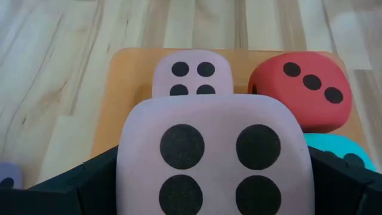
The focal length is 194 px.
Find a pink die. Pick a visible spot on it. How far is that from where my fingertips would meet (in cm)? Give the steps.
Where the fingertips would meet: pixel (210, 143), depth ≈ 11.0 cm
Pink die: pixel (215, 161), depth ≈ 7.4 cm
Forward = object depth - fingertip depth = 7.4 - 11.0 = -3.6 cm
Right of the fingertips ≈ -0.1 cm
Down from the fingertips ≈ 0.1 cm
Distance = sqrt(forward^2 + right^2 + down^2) = sqrt((-3.6)^2 + (-0.1)^2 + 0.1^2) = 3.6 cm
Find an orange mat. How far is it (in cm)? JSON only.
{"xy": [132, 66], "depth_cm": 23.8}
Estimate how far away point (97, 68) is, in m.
0.29
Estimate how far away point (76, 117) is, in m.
0.26
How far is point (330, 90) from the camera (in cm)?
17.7
